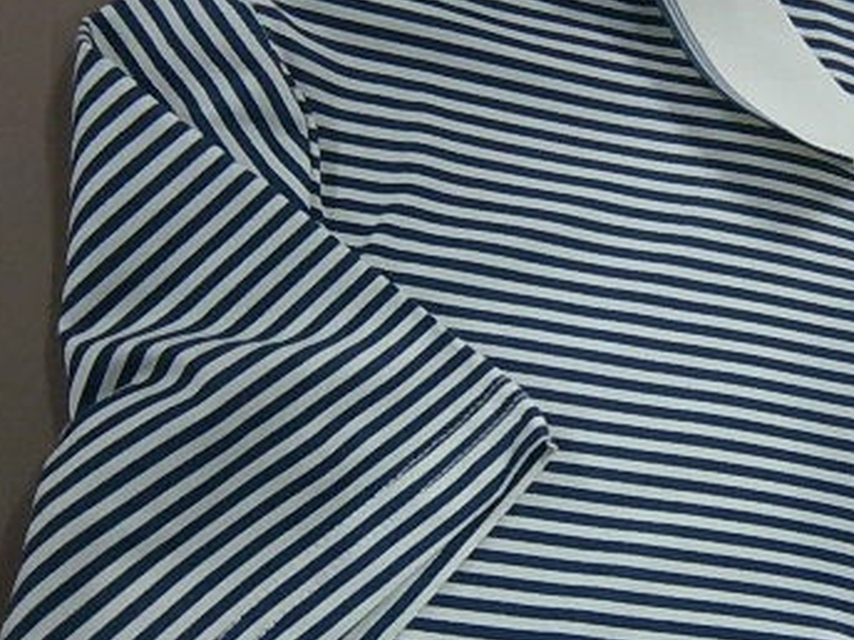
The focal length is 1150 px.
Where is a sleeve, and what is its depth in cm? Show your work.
Location: (286, 450)
Edges: (54, 450), (496, 519)
Apparent size = sqrt((496 - 54)**2 + (519 - 450)**2) = 447 px
Physical size ~ 10.4 cm
Distance from the camera = focal length * physical size / apparent size = 1150 * 10.4 / 447 = 26.8 cm
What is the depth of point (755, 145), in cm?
34.5
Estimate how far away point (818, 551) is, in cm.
31.5
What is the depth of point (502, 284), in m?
0.310
